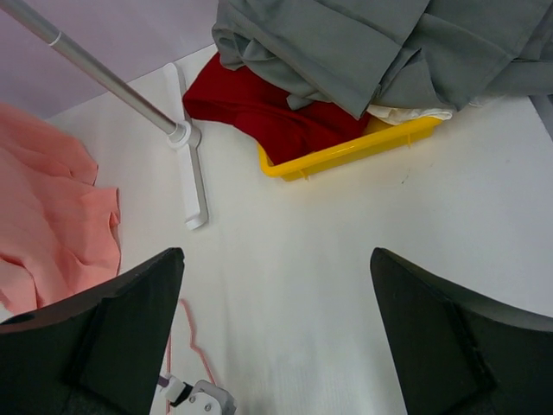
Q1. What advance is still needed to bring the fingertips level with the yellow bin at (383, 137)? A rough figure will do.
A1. approximately 0.26 m

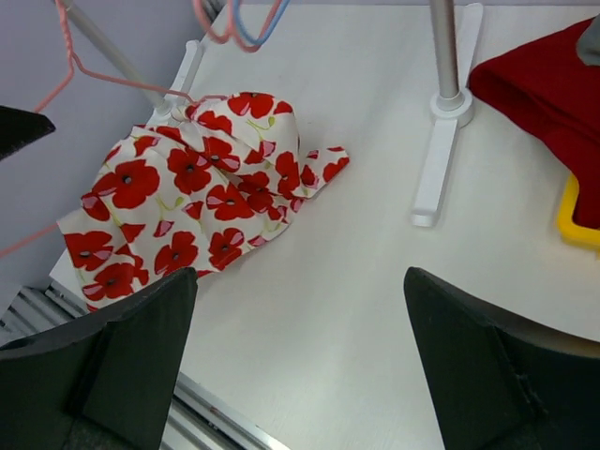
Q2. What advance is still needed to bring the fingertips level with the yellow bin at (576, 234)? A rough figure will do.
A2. approximately 0.14 m

